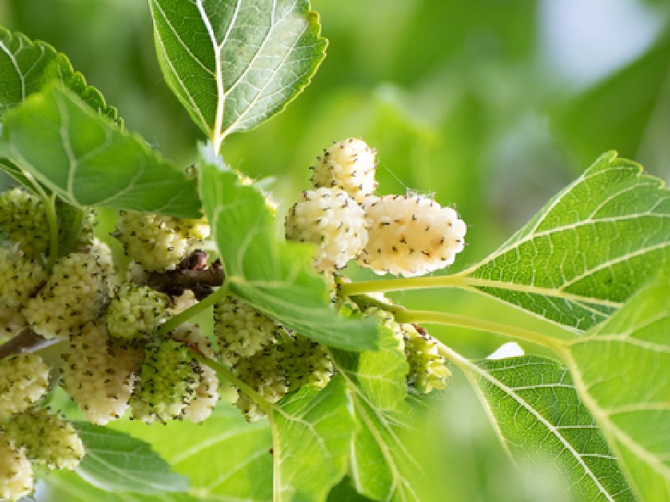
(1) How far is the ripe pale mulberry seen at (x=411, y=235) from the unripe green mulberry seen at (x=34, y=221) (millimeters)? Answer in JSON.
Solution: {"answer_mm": 74}
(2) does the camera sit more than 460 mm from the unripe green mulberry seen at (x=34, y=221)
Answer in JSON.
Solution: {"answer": false}
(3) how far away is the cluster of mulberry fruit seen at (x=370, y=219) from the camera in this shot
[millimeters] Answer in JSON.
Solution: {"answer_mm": 247}
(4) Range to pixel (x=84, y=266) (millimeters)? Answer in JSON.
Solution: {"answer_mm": 247}
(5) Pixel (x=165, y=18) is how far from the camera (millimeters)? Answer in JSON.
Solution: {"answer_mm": 251}
